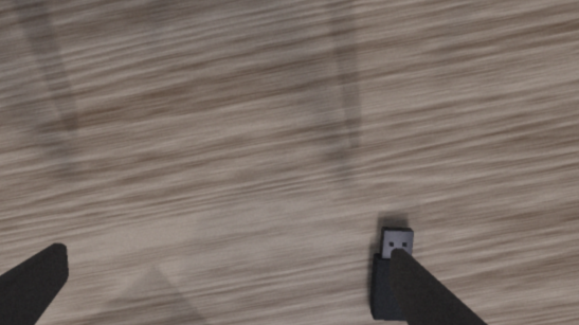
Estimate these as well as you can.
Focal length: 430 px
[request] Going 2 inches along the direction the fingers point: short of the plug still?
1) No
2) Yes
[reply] 1)
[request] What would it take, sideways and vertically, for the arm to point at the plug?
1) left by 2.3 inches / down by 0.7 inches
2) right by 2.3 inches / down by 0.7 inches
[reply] 2)
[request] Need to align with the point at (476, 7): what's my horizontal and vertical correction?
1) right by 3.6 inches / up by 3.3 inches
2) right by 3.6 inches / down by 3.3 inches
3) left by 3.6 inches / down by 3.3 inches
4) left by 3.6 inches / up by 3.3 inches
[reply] 1)
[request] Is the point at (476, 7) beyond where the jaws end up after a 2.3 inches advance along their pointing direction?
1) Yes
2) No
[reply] 2)
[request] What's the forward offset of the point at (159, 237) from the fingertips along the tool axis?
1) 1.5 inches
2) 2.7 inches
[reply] 1)
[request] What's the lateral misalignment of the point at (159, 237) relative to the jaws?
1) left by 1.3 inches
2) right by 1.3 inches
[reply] 1)
